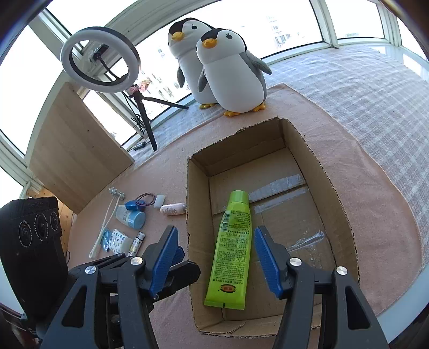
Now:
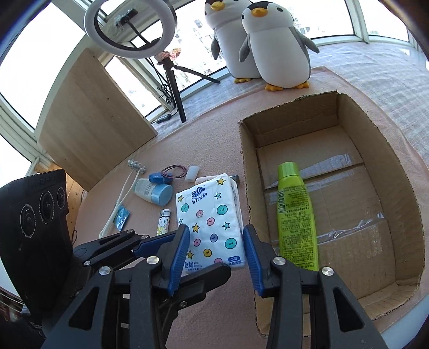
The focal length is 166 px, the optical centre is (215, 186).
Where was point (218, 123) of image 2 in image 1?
[181, 153]
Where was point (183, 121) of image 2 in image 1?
[154, 150]
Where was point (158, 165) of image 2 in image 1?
[134, 192]
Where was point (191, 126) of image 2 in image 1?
[160, 155]
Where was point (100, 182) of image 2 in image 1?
[88, 206]
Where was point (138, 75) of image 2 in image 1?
[114, 106]
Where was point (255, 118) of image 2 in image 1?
[202, 153]
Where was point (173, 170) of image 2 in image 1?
[145, 197]
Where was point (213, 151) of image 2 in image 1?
[176, 180]
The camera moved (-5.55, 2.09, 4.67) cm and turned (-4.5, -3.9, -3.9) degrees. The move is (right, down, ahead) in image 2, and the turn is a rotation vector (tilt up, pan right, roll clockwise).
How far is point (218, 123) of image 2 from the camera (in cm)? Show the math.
In image 1: (181, 153)
Lens distortion: small
Corrected for the turn = (181, 153) rotated by (4.5, 3.9, 3.9) degrees = (195, 138)
Disparity in x = 195 - 218 = -23 px
Pixels from centre = 195 - 215 = -20 px
Depth = (focal length · move right - pixels from centre · move ahead) / disparity = (166 · (-5.55) - (-20) · 4.67) / (-23) = (-921.3 - (-93.4)) / (-23) = -827.9 / (-23) = 36.0 cm
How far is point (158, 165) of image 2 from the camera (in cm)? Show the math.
In image 1: (134, 192)
Lens distortion: too large to triangulate
Depth ≈ 39.7 cm
